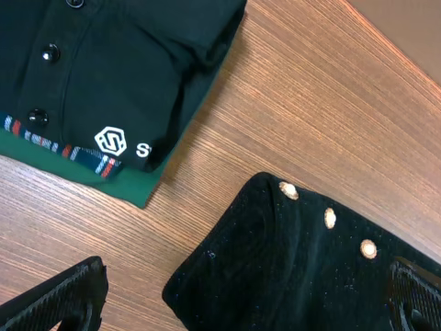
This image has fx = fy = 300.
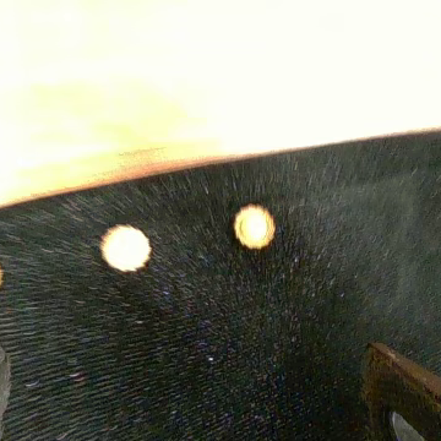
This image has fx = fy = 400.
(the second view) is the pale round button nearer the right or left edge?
left
